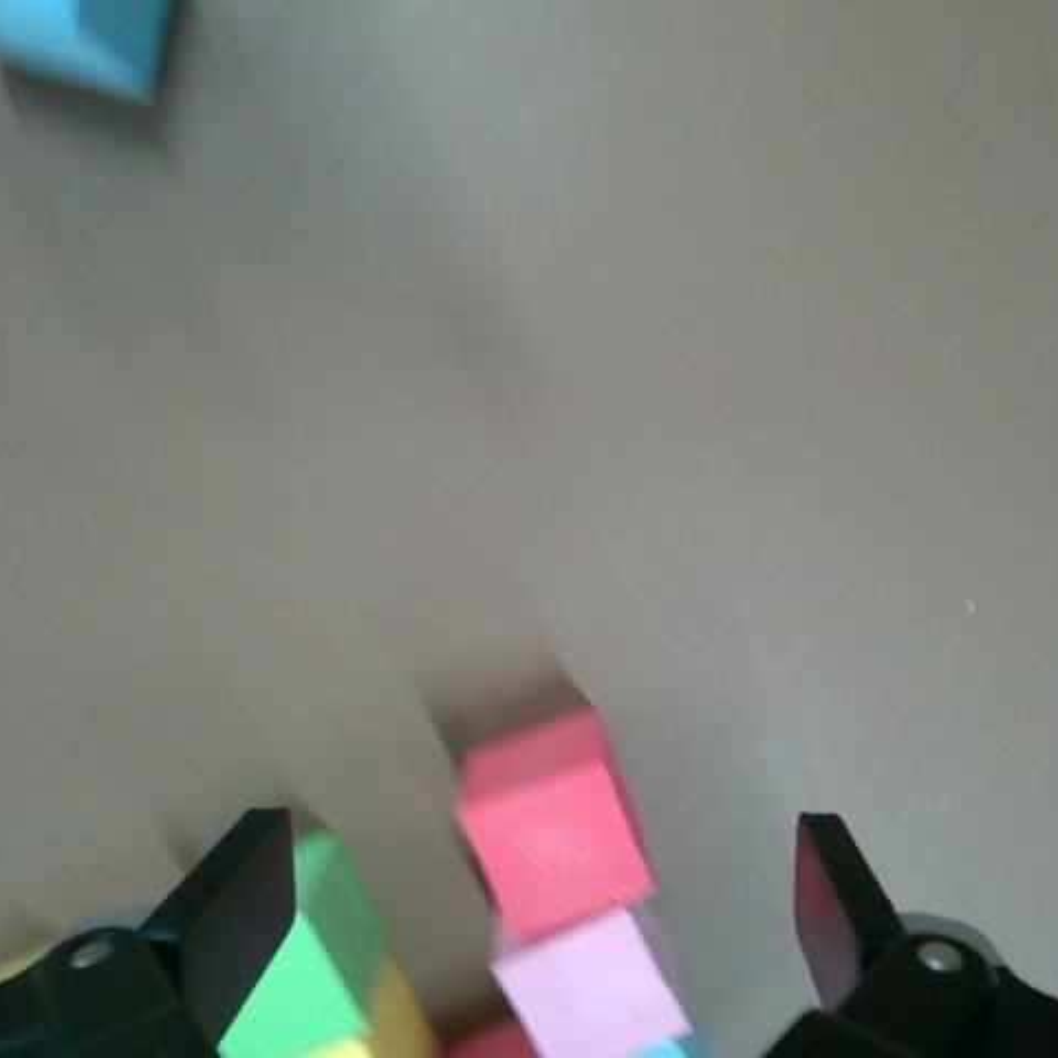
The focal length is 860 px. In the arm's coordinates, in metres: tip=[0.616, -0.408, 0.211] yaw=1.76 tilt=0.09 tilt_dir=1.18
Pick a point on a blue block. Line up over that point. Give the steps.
Blue block: pixel (102, 45)
Going straight down, the gripper lands at: (537, 611)
Offset right in the image ≈ -0.147 m
Offset up in the image ≈ 0.221 m
Image right, in the arm's axes = (cos(yaw), sin(yaw)) = (cos(1.76), sin(1.76)) = (-0.188, 0.982)
Image up, in the arm's axes = (-sin(yaw), cos(yaw)) = (-0.982, -0.188)
Move = offset right · image right + offset up · image up = -0.147 · (-0.188, 0.982) + 0.221 · (-0.982, -0.188) = (-0.189, -0.186) m
Target = tip + move = (0.616, -0.408) + (-0.189, -0.186) = (0.427, -0.594) m
Length of the move = √((-0.189)² + (-0.186)²) = 0.265 m
Lined up to begin with (within 0.02 m)? 0.265 ≥ 0.02, so no
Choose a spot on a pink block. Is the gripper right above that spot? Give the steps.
Pink block: pixel (587, 990)
Going straight down, the gripper lands at: (537, 611)
Offset right in the image ≈ 0.015 m
Offset up in the image ≈ -0.138 m
Image right, in the arm's axes = (cos(yaw), sin(yaw)) = (cos(1.76), sin(1.76)) = (-0.188, 0.982)
Image up, in the arm's axes = (-sin(yaw), cos(yaw)) = (-0.982, -0.188)
Move = offset right · image right + offset up · image up = 0.015 · (-0.188, 0.982) + (-0.138) · (-0.982, -0.188) = (0.133, 0.041) m
Target = tip + move = (0.616, -0.408) + (0.133, 0.041) = (0.749, -0.367) m
Length of the move = √(0.133² + 0.041²) = 0.139 m
Lined up (within 0.02 m)? 0.139 ≥ 0.02, so no
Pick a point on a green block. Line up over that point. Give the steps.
Green block: pixel (314, 997)
Going straight down, the gripper lands at: (537, 611)
Offset right in the image ≈ -0.093 m
Offset up in the image ≈ -0.139 m
Image right, in the arm's axes = (cos(yaw), sin(yaw)) = (cos(1.76), sin(1.76)) = (-0.188, 0.982)
Image up, in the arm's axes = (-sin(yaw), cos(yaw)) = (-0.982, -0.188)
Move = offset right · image right + offset up · image up = -0.093 · (-0.188, 0.982) + (-0.139) · (-0.982, -0.188) = (0.154, -0.065) m
Target = tip + move = (0.616, -0.408) + (0.154, -0.065) = (0.770, -0.473) m
Length of the move = √(0.154² + (-0.065)²) = 0.167 m
Lined up to begin with (within 0.02 m)? 0.167 ≥ 0.02, so no
